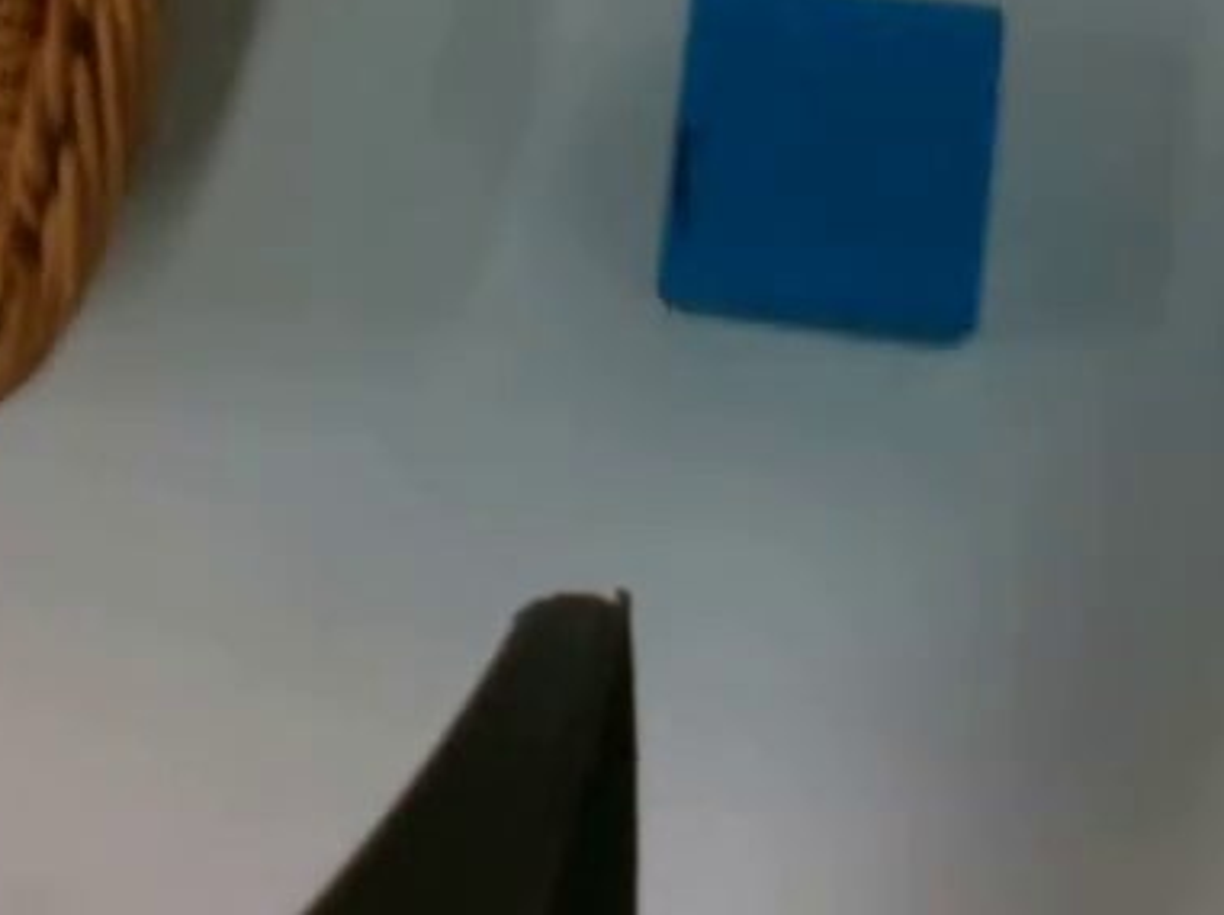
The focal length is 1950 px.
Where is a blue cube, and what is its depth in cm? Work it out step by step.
Pixel: (833, 146)
Endpoints: (674, 138), (990, 178)
Size in pixels = sqrt((990 - 674)**2 + (178 - 138)**2) = 319 px
Actual size ~ 4.8 cm
Depth = focal length * actual size / size in pixels = 1950 * 4.8 / 319 = 29.3 cm
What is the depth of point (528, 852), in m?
0.09
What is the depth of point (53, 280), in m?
0.28
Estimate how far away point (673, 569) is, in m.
0.34
